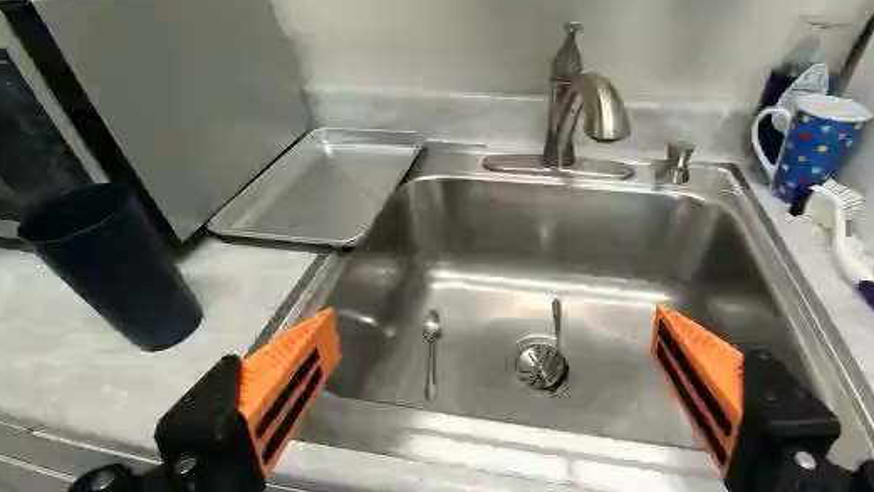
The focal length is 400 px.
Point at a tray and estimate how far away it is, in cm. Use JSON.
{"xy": [326, 192], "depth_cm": 61.6}
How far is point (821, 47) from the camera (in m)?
0.53
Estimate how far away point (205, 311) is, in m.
0.44
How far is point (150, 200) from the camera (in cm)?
43.8
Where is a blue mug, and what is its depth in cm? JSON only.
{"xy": [821, 141], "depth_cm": 49.8}
